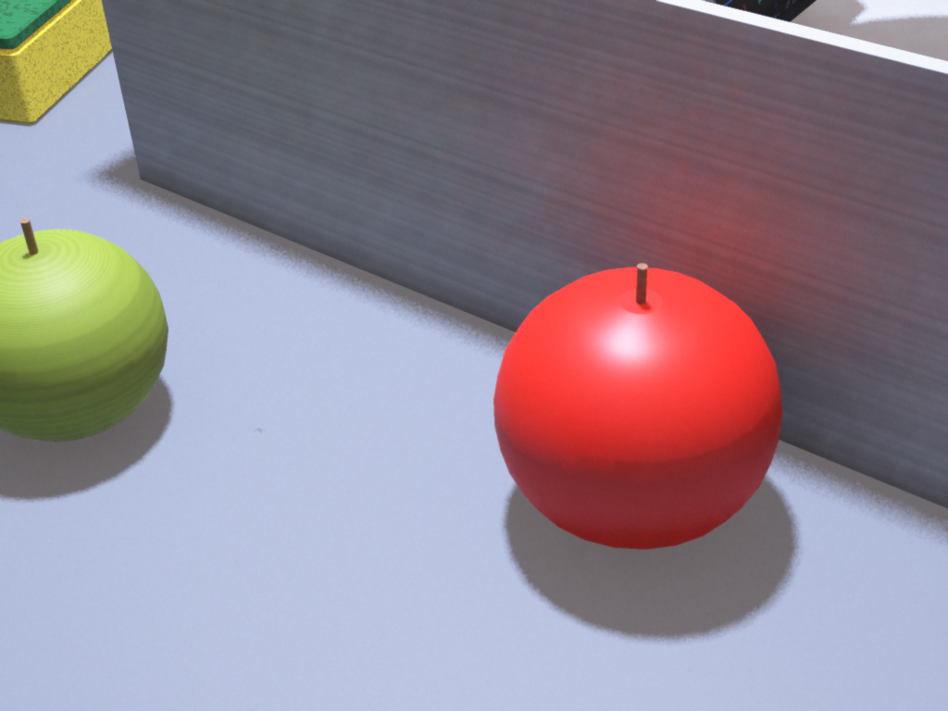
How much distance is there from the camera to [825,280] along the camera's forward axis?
35.0 cm

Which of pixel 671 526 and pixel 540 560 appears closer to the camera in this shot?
pixel 671 526

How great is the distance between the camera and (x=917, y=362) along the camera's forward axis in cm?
34.6

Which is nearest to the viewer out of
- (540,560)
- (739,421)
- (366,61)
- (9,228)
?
(739,421)

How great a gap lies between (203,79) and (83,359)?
5.17 inches

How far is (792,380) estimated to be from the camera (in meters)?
0.374

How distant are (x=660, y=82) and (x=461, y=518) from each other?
0.124 metres

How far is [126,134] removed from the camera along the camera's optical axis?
1.775ft

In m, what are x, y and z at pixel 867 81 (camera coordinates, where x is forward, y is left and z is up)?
(0.314, -0.089, 0.062)

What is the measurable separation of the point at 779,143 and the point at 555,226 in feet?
0.264

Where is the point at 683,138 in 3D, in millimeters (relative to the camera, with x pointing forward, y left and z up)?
(353, -53, 55)

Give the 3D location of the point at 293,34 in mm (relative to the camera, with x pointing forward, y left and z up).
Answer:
(422, 55, 97)

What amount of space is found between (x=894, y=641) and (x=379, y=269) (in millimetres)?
206

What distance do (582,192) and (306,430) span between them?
0.104 meters

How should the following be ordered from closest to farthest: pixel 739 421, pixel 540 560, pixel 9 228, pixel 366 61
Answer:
pixel 739 421, pixel 540 560, pixel 366 61, pixel 9 228

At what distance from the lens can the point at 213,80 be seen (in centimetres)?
45.7

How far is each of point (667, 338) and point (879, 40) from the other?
0.306 m

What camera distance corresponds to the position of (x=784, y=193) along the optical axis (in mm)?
344

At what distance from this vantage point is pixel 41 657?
0.338 meters

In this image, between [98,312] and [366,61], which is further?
[366,61]

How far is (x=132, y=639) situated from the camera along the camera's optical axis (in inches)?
13.44

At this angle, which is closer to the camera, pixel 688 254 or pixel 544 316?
pixel 544 316

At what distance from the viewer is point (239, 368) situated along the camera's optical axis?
16.67 inches
